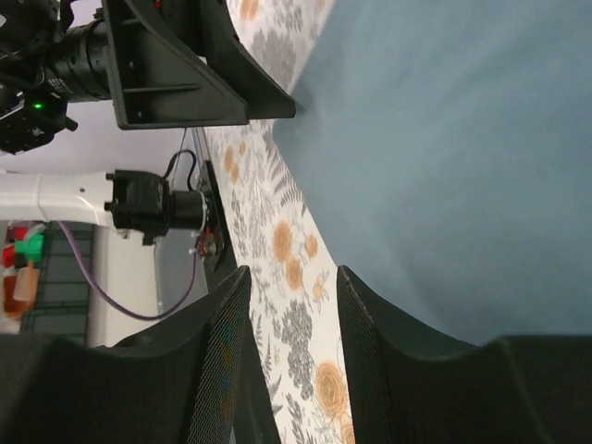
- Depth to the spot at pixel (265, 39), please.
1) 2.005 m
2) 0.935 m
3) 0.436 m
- 3) 0.436 m
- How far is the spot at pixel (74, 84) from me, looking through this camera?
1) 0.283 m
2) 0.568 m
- 1) 0.283 m
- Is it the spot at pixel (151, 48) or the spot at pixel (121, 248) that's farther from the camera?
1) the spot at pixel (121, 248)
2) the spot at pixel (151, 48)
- 1) the spot at pixel (121, 248)
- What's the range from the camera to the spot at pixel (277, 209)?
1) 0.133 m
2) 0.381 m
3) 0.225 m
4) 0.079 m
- 2) 0.381 m
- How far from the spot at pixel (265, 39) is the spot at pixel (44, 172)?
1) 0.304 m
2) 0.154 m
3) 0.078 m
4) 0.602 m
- 4) 0.602 m
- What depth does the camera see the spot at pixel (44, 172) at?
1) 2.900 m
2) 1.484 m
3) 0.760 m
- 3) 0.760 m
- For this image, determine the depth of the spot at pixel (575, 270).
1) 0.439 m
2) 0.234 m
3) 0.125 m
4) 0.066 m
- 3) 0.125 m
